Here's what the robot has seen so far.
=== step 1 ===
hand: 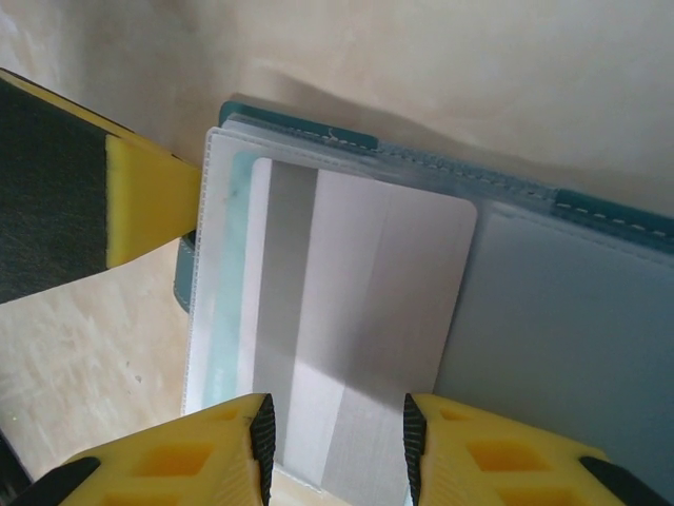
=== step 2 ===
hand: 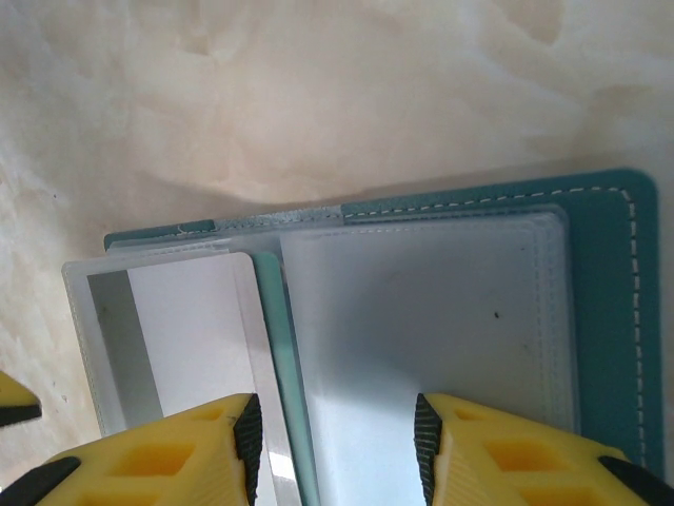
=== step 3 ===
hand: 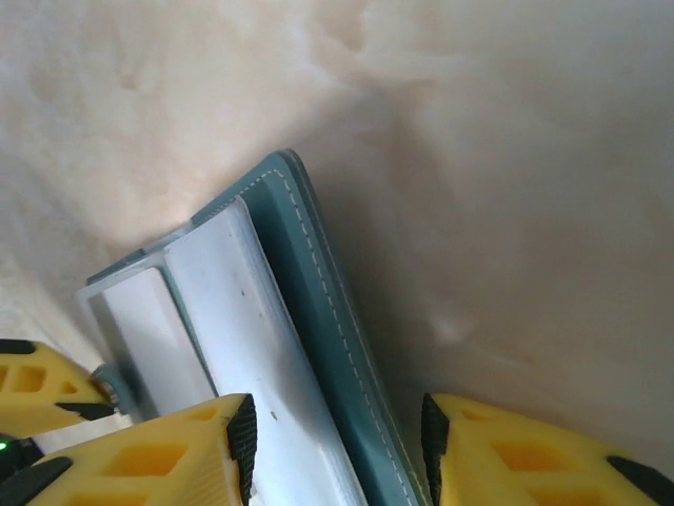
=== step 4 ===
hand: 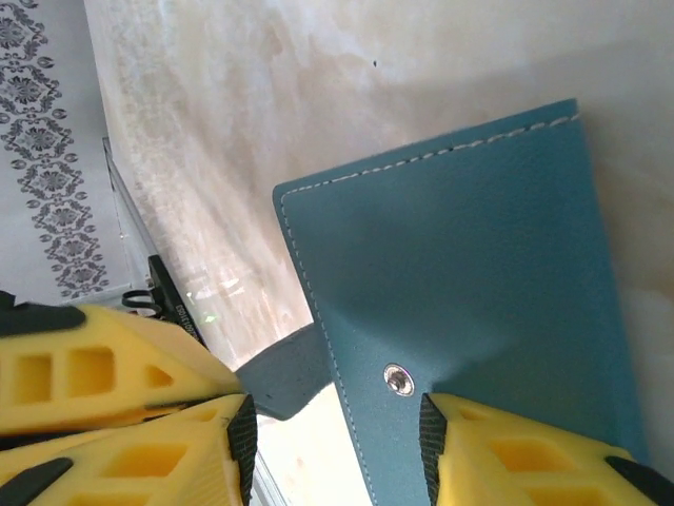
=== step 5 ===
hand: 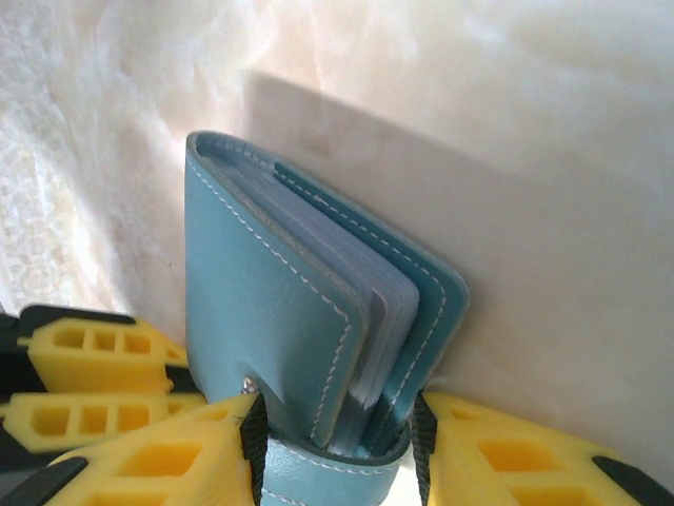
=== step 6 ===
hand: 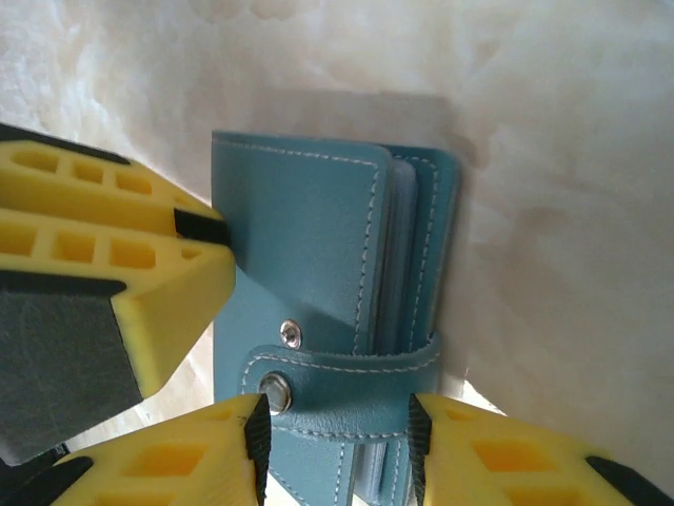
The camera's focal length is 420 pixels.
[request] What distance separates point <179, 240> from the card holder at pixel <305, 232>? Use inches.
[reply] 1.3
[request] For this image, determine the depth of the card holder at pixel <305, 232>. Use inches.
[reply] 3.9
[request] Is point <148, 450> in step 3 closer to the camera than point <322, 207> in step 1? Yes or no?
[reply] yes
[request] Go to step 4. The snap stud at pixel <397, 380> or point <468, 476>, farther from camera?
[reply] snap stud at pixel <397, 380>
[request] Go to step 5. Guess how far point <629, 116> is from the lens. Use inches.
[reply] 2.4
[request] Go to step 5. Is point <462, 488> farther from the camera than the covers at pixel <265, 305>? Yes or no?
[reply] no
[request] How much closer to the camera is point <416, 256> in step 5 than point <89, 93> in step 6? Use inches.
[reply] 5.0
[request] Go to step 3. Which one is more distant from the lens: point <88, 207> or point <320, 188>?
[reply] point <88, 207>
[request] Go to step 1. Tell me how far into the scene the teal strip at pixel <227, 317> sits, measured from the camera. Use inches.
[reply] 4.9
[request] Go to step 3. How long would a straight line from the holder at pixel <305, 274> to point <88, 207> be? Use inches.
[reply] 5.2
